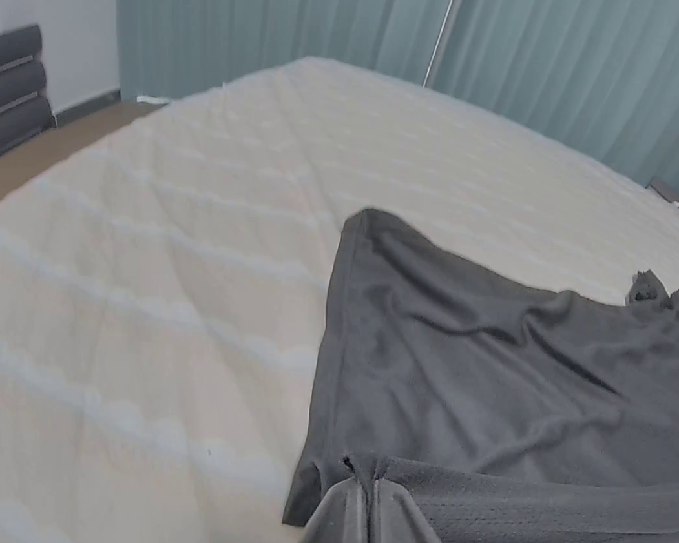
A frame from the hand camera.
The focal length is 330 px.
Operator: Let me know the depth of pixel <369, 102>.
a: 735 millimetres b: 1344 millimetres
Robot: a: 735 millimetres
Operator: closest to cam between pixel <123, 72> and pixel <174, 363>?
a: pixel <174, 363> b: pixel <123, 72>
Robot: a: pixel <174, 363>
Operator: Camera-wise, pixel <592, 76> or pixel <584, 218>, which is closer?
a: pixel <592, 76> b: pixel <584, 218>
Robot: b: pixel <584, 218>
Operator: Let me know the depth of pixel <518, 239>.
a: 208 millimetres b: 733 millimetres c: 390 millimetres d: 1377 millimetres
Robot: c: 390 millimetres
